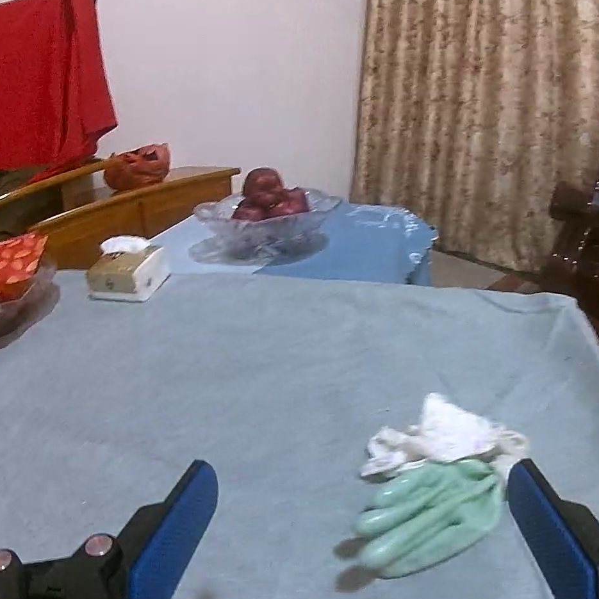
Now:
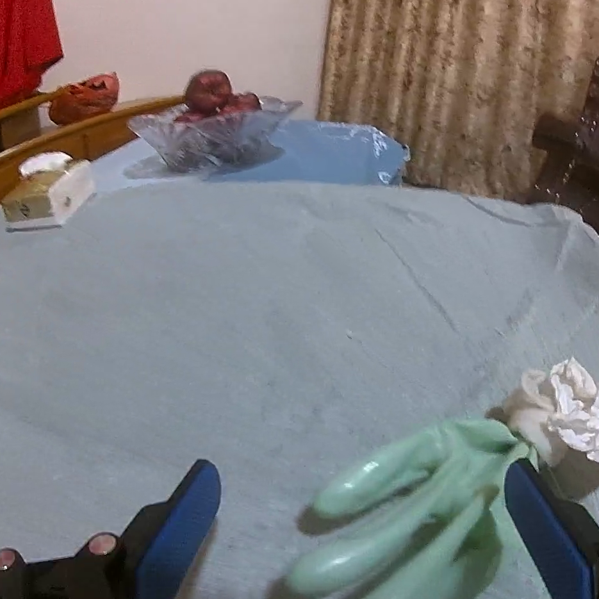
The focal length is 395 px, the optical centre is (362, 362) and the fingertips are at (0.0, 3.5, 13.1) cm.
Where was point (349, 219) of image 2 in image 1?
[384, 314]
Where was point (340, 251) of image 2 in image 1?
[381, 343]
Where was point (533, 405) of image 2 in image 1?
[509, 453]
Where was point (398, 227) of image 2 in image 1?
[422, 320]
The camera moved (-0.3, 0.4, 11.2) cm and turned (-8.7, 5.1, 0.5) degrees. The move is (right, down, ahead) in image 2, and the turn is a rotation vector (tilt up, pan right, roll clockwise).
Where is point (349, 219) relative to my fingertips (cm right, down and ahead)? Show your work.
In image 1: (384, 314)
Lens distortion: too large to triangulate
Estimated depth ~ 33.5 cm
Right of the camera ~ -1.2 cm
Down from the camera ~ -12.7 cm
From the fingertips = (right, down, depth) - fingertips = (-1.2, -12.7, 33.5) - (0.0, 3.5, 13.1) = (-1.2, -16.2, 20.4) cm
Is that point where the fingertips would close? no
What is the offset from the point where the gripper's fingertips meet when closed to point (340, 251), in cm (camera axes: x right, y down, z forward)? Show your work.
In image 1: (381, 343)
Lens distortion: too large to triangulate
Estimated depth ~ 30.0 cm
Right of the camera ~ -1.8 cm
Down from the camera ~ -8.7 cm
From the fingertips = (right, down, depth) - fingertips = (-1.8, -8.7, 30.0) - (0.0, 3.5, 13.1) = (-1.8, -12.2, 16.9) cm
Is that point where the fingertips would close? no
